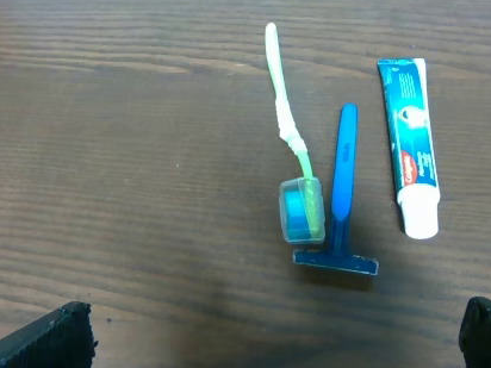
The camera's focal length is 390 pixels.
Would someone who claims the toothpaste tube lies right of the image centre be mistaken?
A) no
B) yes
A
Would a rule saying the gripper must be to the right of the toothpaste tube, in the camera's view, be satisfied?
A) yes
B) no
B
